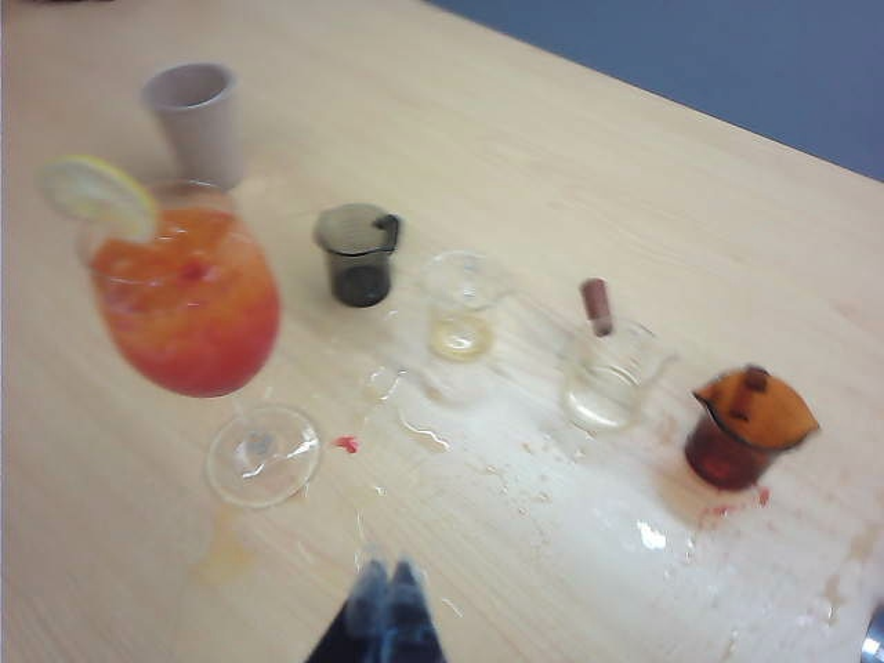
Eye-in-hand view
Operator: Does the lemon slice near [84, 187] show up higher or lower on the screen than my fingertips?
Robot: higher
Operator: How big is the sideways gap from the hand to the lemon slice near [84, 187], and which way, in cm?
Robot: left by 14.9 centimetres
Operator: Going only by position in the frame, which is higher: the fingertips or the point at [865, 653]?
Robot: the fingertips
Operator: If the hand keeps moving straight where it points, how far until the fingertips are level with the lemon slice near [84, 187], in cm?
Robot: about 19.3 centimetres
